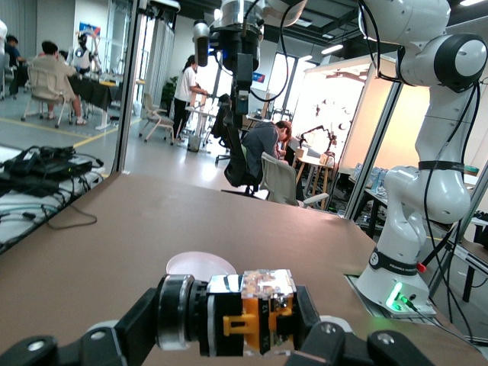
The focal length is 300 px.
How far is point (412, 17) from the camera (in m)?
0.625
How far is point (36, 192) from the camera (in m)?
1.006
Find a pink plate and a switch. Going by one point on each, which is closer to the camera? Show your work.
Pink plate: at (200, 265), depth ≈ 81.5 cm
Switch: at (248, 313), depth ≈ 13.2 cm
Comparison: 13.2 < 81.5
Answer: switch
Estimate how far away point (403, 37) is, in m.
0.657
